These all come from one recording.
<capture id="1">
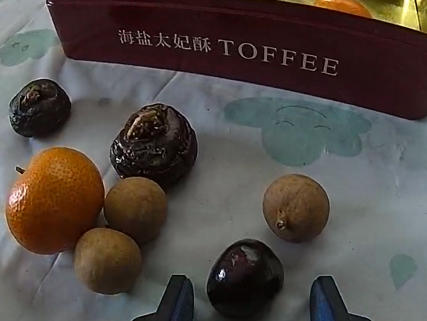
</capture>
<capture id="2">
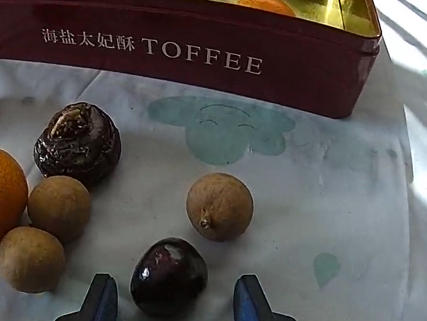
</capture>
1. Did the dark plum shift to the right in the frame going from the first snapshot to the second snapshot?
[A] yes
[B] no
[B]
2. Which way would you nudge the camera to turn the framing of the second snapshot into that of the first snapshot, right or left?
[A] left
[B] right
[A]
